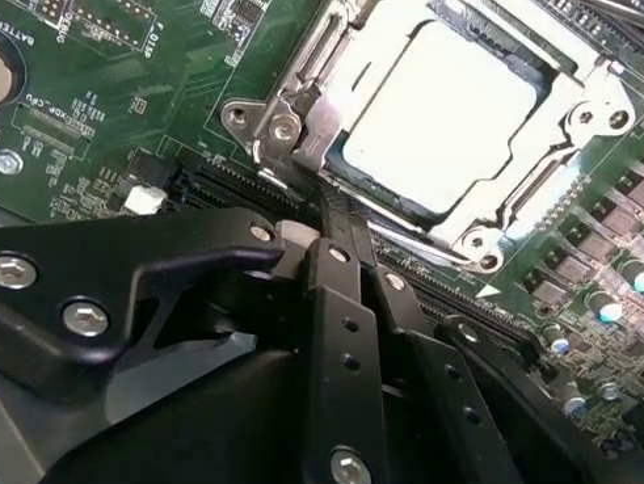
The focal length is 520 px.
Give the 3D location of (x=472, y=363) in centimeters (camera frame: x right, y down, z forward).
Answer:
(3.1, 2.6, 11.0)

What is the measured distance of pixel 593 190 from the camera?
165mm

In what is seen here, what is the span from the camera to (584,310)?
188 millimetres

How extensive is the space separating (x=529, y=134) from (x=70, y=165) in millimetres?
133

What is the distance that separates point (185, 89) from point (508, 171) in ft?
0.310

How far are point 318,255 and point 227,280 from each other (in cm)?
2.1

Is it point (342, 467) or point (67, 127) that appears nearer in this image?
point (342, 467)

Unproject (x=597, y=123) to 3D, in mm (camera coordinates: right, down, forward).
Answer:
(77, -33, 150)

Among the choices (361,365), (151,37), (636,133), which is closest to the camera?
(361,365)

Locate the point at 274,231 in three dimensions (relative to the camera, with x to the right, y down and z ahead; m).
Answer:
(-0.010, -0.002, 0.114)

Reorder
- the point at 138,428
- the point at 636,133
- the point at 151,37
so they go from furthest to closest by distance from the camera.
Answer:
1. the point at 636,133
2. the point at 151,37
3. the point at 138,428

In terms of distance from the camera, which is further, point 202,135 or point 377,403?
point 202,135

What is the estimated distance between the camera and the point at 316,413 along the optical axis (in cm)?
6.9

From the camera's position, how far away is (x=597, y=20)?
0.139m

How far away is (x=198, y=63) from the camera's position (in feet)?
0.456

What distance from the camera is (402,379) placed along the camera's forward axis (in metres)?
0.096

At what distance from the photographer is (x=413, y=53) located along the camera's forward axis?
134 millimetres

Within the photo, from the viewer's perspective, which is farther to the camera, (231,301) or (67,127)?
(67,127)

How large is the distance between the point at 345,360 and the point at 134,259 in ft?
0.124

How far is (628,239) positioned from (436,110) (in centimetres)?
8.5

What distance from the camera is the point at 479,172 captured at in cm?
15.3

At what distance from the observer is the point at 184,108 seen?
0.145 m
